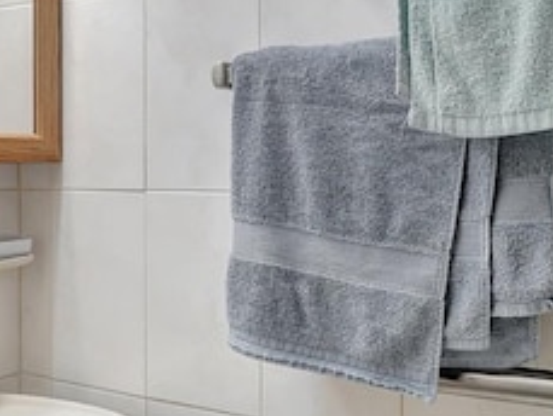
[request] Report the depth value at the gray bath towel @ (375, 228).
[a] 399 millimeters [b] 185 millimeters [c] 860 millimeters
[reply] c
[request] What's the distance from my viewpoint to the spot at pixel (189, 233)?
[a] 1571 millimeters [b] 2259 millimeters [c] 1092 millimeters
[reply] c
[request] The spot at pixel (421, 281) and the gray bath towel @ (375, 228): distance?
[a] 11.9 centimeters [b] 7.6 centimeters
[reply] b
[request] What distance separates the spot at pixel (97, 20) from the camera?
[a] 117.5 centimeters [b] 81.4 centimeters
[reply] a
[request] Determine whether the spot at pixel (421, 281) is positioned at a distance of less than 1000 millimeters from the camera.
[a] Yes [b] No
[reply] a
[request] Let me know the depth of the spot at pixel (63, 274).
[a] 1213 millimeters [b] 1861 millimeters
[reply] a
